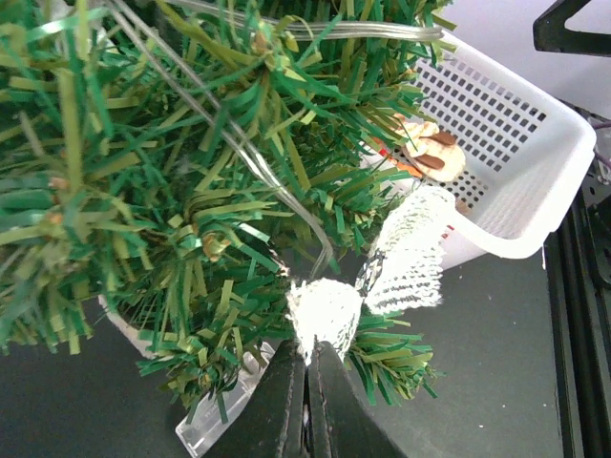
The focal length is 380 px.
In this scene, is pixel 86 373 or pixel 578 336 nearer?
pixel 86 373

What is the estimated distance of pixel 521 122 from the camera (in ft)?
1.36

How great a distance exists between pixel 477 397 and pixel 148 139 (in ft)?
1.02

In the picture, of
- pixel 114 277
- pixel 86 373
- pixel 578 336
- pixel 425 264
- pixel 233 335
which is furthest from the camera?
pixel 578 336

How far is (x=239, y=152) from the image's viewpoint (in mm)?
68

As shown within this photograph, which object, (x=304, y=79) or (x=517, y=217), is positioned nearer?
(x=304, y=79)

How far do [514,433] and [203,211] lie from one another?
31.5 cm

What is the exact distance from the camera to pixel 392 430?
0.26 meters

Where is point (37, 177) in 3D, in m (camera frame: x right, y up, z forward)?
(-0.044, 0.009, 0.060)

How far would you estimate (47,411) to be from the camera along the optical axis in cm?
22.0

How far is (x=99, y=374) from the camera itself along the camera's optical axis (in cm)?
23.8

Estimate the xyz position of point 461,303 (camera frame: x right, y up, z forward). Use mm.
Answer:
(140, -65, 337)

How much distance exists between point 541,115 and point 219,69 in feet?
1.45

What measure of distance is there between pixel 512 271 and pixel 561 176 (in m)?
0.11

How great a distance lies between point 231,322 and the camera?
99mm

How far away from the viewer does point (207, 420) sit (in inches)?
9.06

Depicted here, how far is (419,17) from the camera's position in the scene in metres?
0.10
